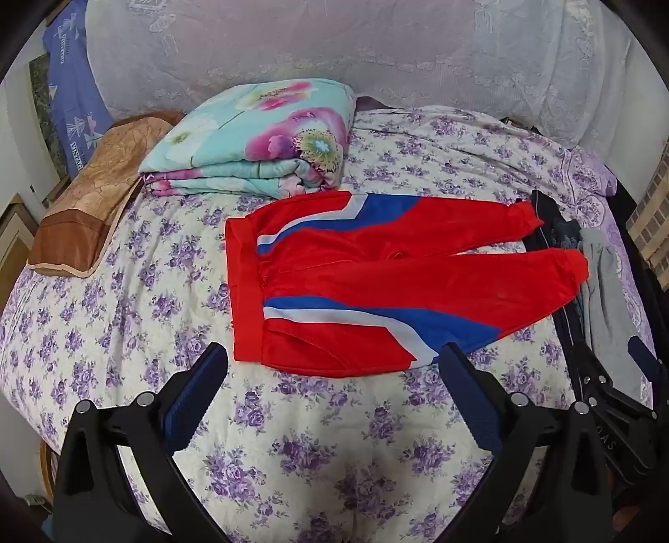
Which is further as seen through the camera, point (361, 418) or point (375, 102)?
point (375, 102)

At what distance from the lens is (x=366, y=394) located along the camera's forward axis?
10.77 inches

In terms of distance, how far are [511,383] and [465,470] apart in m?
0.140

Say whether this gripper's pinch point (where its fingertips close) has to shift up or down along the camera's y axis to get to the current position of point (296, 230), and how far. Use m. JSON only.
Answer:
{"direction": "up", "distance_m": 0.099}

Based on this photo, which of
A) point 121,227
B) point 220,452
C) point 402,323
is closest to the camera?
point 220,452

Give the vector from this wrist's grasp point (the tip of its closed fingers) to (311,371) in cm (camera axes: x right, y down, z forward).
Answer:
(-2.3, 7.2, 14.0)

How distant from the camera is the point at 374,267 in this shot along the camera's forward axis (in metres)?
0.349

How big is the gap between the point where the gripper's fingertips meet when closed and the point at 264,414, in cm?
18.3

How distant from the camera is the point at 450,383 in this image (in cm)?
10.1

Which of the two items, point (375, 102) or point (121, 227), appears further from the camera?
point (375, 102)

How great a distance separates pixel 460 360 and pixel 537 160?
0.819 metres

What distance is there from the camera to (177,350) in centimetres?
28.4

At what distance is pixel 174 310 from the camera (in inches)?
12.46

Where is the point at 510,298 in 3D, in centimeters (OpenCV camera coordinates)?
(29.4, 3.8, 35.0)

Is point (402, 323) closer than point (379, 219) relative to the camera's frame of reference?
Yes

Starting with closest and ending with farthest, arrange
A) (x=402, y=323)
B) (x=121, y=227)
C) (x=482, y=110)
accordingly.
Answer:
(x=402, y=323)
(x=121, y=227)
(x=482, y=110)

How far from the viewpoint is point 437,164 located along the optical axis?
56.8 cm

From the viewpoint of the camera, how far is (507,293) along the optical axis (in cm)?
35.5

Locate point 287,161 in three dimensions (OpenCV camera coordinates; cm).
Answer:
(-7.6, -19.2, 40.0)

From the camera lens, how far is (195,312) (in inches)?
12.60

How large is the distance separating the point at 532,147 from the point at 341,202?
656 millimetres

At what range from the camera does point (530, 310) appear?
0.334m

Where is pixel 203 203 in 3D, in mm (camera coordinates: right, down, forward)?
(-248, -138, 437)

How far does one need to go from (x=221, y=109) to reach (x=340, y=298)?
20.88 inches

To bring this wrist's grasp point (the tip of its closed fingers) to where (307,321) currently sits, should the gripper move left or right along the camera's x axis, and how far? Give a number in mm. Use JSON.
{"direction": "left", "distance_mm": 29}

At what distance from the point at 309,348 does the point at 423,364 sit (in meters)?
0.143

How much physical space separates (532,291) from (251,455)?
0.490 metres
